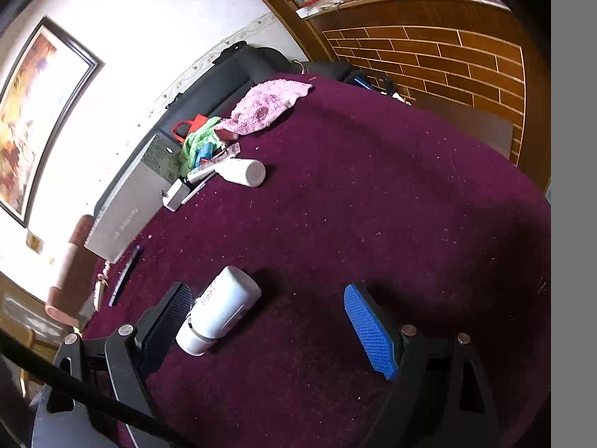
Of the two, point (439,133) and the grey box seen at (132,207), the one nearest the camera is point (439,133).
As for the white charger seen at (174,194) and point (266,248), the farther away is the white charger seen at (174,194).
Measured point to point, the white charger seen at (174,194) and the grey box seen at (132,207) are 12.5 cm apart.
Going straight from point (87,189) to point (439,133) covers 210.5 cm.
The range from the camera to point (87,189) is 131.8 cm.
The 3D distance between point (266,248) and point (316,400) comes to 12.8 cm.
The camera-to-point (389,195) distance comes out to 14.3 cm.
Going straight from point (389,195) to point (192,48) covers 162.0 cm.
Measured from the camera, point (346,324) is 11.6 cm away.
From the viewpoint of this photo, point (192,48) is 104.6 cm away.
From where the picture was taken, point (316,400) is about 9.6 cm away.
